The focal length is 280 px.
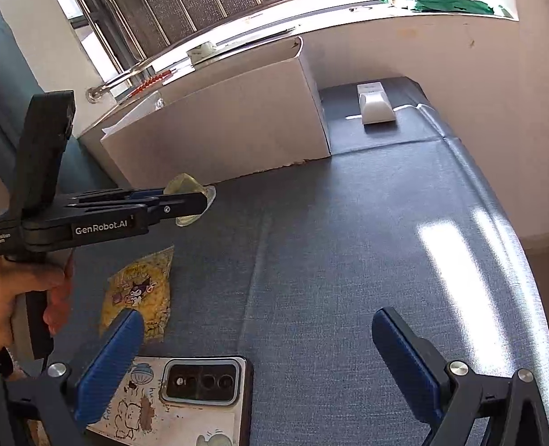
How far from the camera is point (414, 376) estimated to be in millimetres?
71

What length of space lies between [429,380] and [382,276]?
0.123 metres

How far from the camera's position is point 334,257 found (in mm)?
208

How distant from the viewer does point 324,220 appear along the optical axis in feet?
0.784

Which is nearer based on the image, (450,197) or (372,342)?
(372,342)

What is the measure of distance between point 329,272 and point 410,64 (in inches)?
18.13

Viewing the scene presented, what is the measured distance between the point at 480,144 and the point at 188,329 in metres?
0.669

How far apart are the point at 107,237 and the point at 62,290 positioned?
7.2cm

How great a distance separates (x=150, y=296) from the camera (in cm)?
22.0

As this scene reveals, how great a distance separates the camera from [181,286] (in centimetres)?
23.8

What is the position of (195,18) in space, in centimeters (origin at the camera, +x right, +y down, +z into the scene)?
(-26.8, -74.5, 76.6)

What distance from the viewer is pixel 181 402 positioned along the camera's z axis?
5.75 inches

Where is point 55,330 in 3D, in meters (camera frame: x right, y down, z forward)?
(-0.173, 0.085, 0.156)

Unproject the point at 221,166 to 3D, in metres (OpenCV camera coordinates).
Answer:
(-0.064, -0.070, 0.332)

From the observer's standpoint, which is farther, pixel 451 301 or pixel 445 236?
pixel 445 236

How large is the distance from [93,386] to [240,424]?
103 mm

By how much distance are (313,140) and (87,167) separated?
0.696m

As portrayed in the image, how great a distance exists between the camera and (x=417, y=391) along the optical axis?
67mm

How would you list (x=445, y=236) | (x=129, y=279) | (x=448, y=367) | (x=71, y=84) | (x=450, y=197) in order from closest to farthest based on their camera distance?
(x=448, y=367), (x=445, y=236), (x=450, y=197), (x=129, y=279), (x=71, y=84)

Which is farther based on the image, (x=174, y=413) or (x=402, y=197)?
(x=402, y=197)

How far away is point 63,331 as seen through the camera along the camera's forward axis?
9.66 inches

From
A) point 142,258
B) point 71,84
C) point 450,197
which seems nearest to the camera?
point 450,197

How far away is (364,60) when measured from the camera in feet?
1.431
